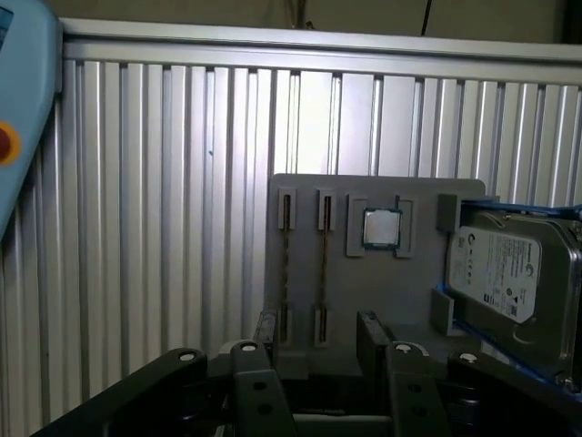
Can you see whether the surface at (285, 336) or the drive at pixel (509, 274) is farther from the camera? surface at (285, 336)
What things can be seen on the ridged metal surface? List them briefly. hard drive, CPU, two RAM sticks, grey holders, part of a light blue device
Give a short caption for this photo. Computer parts on a grey fixture
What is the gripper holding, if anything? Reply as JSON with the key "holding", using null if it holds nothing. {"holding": null}
